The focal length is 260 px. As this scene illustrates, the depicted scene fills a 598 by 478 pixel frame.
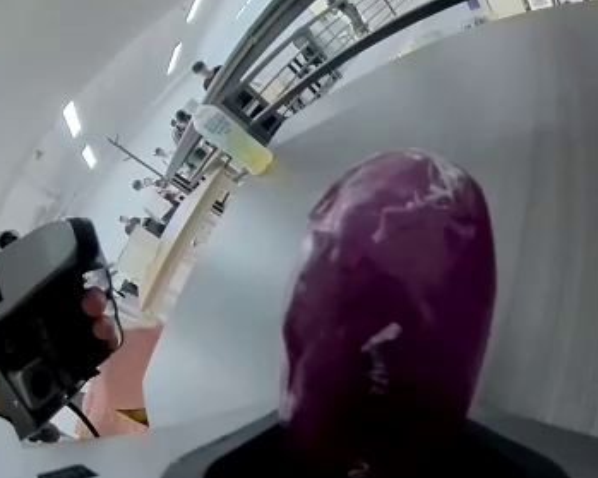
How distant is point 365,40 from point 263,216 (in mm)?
512

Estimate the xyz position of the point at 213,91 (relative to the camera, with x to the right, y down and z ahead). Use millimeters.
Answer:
(-337, -549, 936)

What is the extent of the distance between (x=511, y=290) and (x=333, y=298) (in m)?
0.096

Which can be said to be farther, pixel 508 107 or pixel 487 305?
pixel 508 107

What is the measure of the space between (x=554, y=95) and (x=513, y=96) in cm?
3.4

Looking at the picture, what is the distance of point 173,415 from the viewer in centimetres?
31.0

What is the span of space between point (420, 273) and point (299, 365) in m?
0.037

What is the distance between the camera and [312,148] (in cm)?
42.1

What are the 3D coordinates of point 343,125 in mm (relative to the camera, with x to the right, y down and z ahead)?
(61, -172, 375)

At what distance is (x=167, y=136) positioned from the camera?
16.986 feet

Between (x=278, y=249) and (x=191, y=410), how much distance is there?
22.8 centimetres

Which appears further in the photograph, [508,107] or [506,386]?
[508,107]

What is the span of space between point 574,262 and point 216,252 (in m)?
0.518

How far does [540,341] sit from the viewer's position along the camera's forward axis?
0.069 m

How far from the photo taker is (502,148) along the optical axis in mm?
135

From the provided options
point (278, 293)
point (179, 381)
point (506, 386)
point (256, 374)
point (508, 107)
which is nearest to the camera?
point (506, 386)

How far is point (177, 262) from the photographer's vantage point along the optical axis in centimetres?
115.0

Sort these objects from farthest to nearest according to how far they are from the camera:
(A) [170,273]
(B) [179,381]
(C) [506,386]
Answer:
1. (A) [170,273]
2. (B) [179,381]
3. (C) [506,386]

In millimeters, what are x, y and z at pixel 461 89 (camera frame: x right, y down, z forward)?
(150, -154, 206)

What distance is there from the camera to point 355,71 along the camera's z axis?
3.607 meters

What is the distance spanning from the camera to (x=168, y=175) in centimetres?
219.0

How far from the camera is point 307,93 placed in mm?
3594
